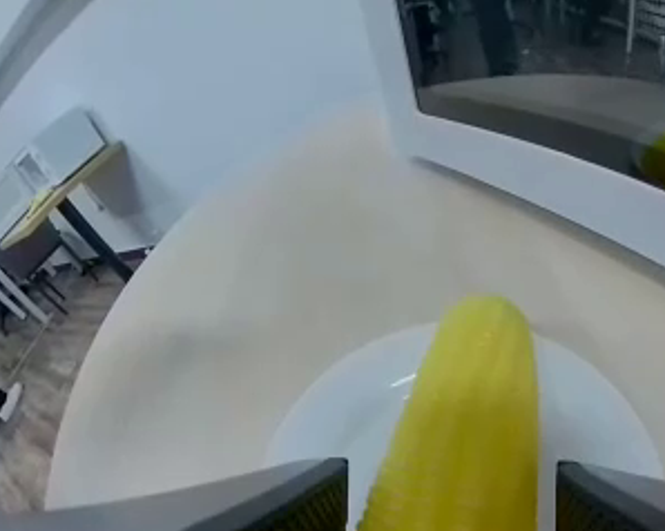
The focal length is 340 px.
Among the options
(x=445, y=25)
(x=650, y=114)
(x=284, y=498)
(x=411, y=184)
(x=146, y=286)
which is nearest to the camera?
(x=284, y=498)

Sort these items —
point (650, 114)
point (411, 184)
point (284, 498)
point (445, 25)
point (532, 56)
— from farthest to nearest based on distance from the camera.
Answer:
point (411, 184) → point (445, 25) → point (532, 56) → point (650, 114) → point (284, 498)

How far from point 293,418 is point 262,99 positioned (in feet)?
4.368

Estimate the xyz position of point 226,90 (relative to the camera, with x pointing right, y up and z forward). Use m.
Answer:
(-0.428, 0.659, 1.284)

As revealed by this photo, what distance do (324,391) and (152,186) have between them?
1.993 meters

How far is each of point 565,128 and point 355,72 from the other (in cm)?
108.9

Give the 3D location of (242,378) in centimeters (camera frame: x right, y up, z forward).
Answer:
(-5.4, -6.3, 19.4)

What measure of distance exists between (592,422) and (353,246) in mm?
184

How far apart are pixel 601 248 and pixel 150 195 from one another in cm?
212.0

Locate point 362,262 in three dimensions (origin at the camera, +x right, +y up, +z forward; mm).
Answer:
(19, 2, 225)

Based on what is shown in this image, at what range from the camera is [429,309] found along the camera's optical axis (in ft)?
0.569

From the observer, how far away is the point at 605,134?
0.386 feet

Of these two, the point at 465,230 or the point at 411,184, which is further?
the point at 411,184

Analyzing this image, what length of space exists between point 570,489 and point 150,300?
32.9 cm

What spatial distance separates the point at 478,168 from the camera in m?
0.213

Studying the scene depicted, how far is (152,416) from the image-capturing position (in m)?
0.203

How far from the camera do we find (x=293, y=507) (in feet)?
0.210

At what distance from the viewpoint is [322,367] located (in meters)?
0.176

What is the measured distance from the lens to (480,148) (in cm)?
20.1

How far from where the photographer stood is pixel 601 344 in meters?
0.116

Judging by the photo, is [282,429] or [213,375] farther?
[213,375]

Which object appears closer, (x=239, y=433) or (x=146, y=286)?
(x=239, y=433)

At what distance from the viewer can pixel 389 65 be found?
0.782ft
